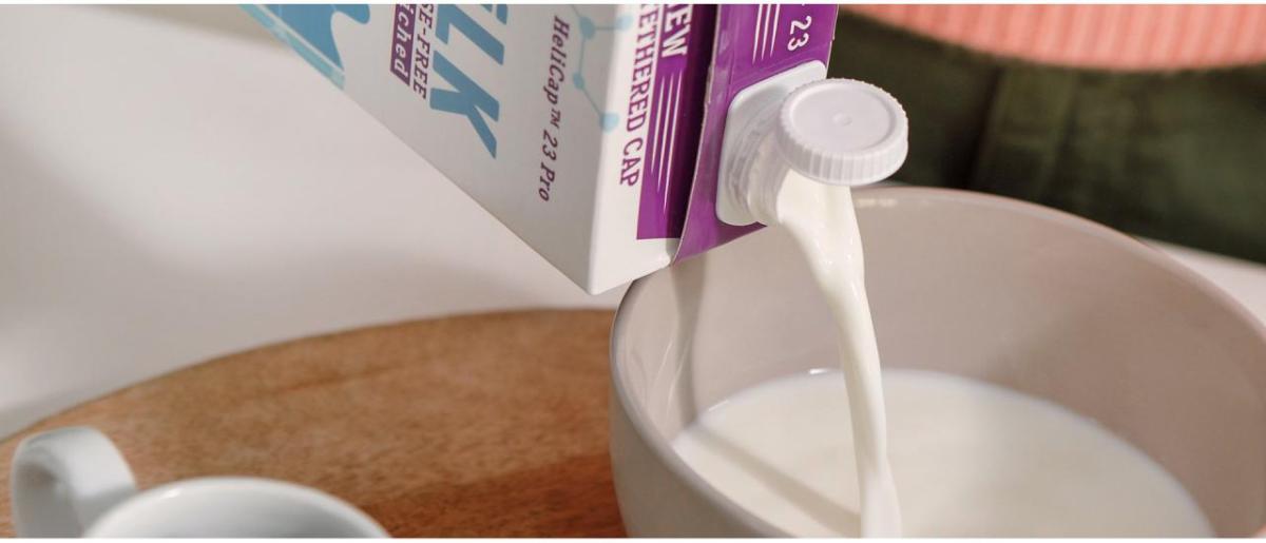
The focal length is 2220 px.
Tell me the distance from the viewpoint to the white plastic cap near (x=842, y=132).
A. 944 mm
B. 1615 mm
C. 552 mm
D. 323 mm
C
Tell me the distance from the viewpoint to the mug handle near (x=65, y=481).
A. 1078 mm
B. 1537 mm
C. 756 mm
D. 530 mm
D
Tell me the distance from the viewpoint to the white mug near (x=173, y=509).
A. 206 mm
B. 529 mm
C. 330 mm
B
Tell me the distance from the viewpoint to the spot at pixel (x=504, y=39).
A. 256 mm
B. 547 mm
B
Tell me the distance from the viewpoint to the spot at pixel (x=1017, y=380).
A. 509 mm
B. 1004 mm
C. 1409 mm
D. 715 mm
D
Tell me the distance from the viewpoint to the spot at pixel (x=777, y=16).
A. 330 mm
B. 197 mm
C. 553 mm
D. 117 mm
C
